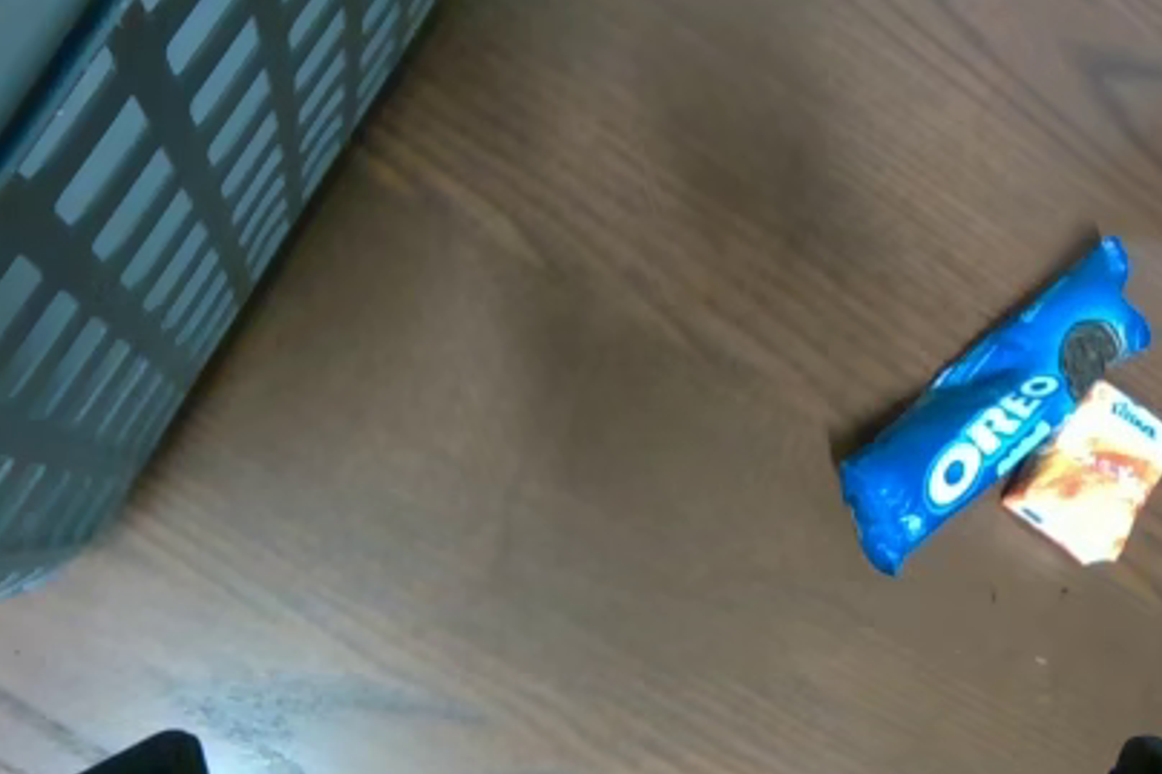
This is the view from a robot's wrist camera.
Q: If the blue packet at 1005,392 marks the destination, how far should the white-and-orange soft tissue packet at 1082,487 travel left/right, up/down and forward/back as the camera sees it? I need it in mm. No need to be exact.
A: 39 to the left; 42 up; 8 back
Q: I need to know whether the blue packet at 1005,392 is narrow enough for fingers that open to 26 millimetres. Is it?
A: No.
Q: Does the white-and-orange soft tissue packet at 1082,487 measure wider than 40 millimetres?
A: Yes.
